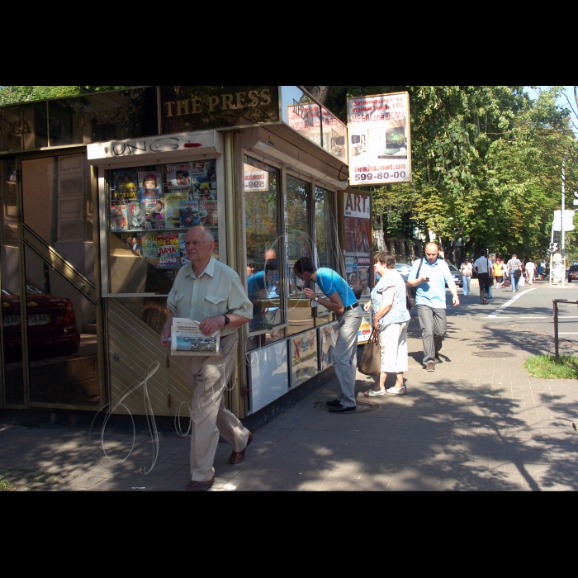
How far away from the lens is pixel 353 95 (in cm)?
1079

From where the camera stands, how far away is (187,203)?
552 centimetres

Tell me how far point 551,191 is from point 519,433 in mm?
5646

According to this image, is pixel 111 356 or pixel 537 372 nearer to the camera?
pixel 111 356

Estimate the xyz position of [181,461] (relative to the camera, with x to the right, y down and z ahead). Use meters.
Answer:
(-0.91, 1.46, 4.94)

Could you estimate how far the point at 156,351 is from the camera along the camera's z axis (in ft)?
18.4

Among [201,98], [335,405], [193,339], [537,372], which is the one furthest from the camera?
[537,372]

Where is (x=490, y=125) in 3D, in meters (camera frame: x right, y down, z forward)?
(7.62, -6.19, 22.09)

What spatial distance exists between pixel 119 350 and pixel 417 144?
8.71 metres

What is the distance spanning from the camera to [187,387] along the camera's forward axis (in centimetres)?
551

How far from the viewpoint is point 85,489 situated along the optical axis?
14.5 feet

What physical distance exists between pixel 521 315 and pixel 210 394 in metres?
14.4

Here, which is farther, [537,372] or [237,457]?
[537,372]

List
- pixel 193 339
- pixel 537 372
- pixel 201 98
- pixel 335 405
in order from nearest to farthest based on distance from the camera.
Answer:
pixel 193 339 → pixel 201 98 → pixel 335 405 → pixel 537 372

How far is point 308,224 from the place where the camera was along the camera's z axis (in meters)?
7.67

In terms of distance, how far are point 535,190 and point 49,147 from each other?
36342mm

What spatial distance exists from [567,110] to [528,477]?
5308 mm

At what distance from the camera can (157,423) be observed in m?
5.69

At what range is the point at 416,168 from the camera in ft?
43.6

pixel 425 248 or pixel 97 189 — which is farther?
pixel 425 248

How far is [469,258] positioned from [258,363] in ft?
147

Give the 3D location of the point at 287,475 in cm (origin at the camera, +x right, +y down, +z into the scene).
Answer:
(-1, 146, 460)

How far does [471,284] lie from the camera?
37.1m
